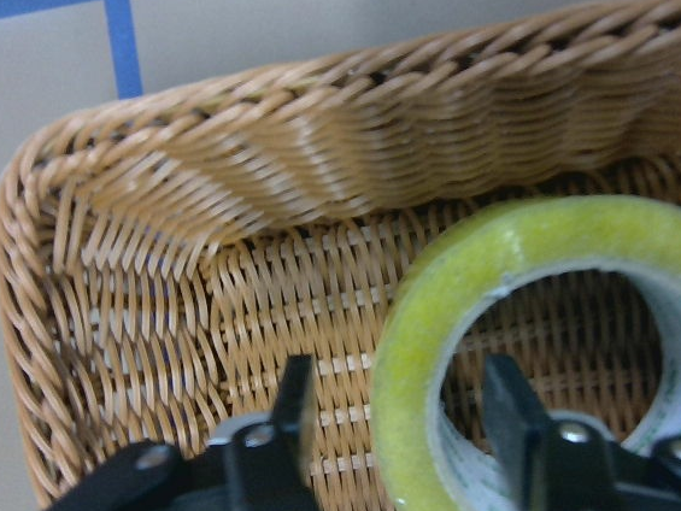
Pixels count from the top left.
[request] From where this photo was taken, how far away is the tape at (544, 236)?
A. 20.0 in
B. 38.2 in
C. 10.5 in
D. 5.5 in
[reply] D
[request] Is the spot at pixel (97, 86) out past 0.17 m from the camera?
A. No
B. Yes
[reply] B
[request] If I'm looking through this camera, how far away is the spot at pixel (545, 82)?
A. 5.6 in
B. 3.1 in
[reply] A
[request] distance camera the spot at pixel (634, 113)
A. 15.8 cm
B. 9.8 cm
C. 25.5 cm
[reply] A
